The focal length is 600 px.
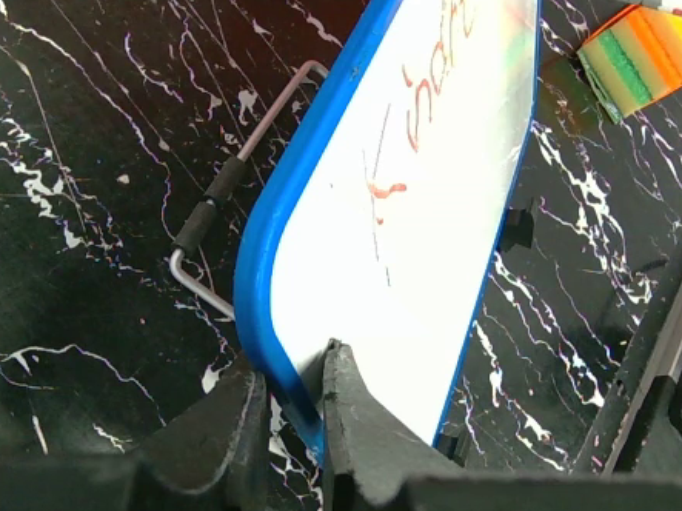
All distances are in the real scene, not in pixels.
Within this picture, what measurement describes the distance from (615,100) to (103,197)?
0.436 meters

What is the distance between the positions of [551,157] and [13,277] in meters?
0.370

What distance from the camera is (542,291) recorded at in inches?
15.75

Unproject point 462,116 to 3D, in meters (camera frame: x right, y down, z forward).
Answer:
(0.044, -0.051, 0.225)

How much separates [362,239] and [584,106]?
41.3cm

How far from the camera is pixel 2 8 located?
24.8cm

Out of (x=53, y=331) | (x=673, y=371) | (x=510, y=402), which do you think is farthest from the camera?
(x=673, y=371)

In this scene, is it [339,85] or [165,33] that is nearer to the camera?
[339,85]

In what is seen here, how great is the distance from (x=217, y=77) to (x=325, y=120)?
0.661 feet

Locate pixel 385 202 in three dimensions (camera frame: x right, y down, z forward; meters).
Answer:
(0.011, -0.014, 0.160)

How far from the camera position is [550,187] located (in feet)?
1.439

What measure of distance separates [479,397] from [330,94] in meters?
0.258

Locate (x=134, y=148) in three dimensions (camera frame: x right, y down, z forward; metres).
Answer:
(-0.092, -0.048, 0.264)

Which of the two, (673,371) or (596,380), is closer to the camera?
(596,380)

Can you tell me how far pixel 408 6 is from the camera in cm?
15.1

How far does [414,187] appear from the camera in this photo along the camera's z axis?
18.3 centimetres

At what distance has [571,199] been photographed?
0.450 metres

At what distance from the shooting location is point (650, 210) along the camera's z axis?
51.3 centimetres

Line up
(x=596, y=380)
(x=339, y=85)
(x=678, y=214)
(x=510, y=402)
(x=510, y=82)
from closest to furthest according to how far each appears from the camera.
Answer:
(x=339, y=85) → (x=510, y=82) → (x=510, y=402) → (x=596, y=380) → (x=678, y=214)

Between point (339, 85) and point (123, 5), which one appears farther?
point (123, 5)

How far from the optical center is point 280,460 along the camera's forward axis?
0.852ft

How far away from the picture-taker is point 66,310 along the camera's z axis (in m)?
0.228

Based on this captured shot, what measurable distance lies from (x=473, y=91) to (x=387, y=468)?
7.31 inches
